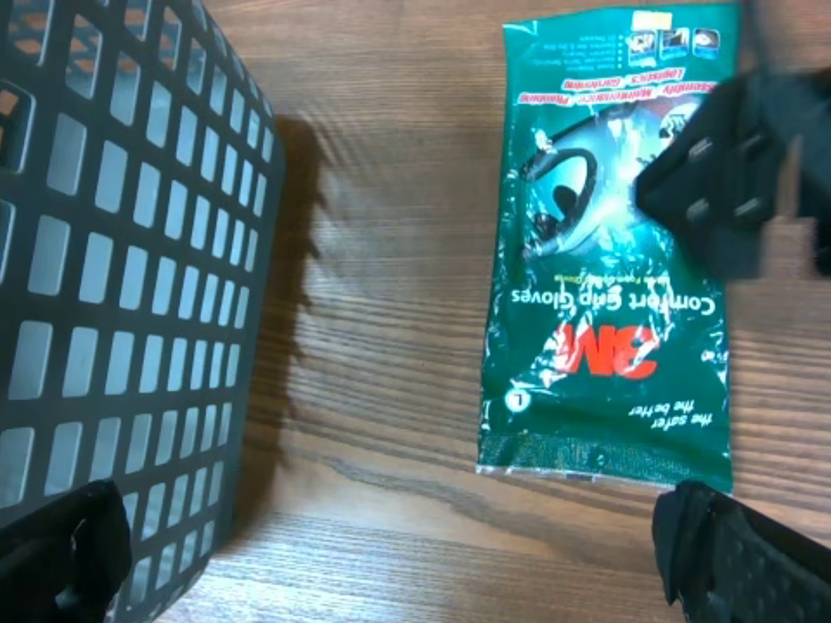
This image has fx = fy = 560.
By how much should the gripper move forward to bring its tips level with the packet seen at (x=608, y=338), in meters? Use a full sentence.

The forward offset of the packet seen at (x=608, y=338) from the gripper's fingertips along the gripper's pointing direction is 0.221 m.

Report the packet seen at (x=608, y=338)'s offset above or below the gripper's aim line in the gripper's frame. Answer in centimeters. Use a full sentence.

The up/down move of the end effector in its own frame that lines it up with the packet seen at (x=608, y=338) is 8.7 cm down.

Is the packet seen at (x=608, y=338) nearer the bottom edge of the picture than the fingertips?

No.

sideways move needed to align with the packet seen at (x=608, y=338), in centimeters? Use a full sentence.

The side-to-side move that centers the gripper on the packet seen at (x=608, y=338) is 12.4 cm to the right.

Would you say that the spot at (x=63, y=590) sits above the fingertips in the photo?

No.

